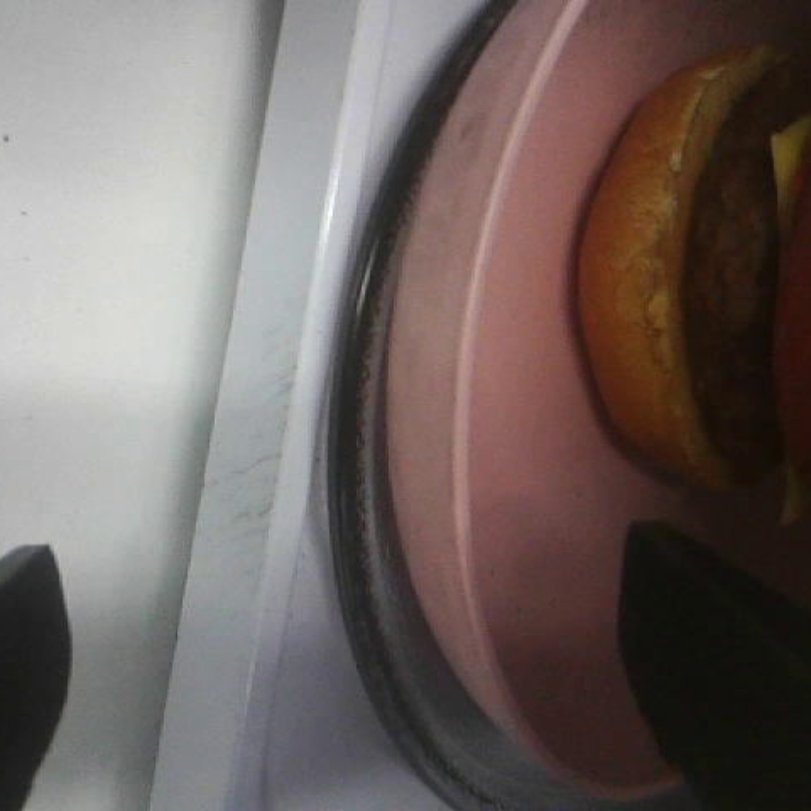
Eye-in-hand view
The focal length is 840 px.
1. How far does the arm still need to advance before the fingertips are even with the burger, in millimetres? Just the number.
66
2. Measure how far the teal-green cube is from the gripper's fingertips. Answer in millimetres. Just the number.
teal-green cube not found
3. Sighting down the gripper, is the plate located at [499, 506] within 26 millimetres of that line?
no
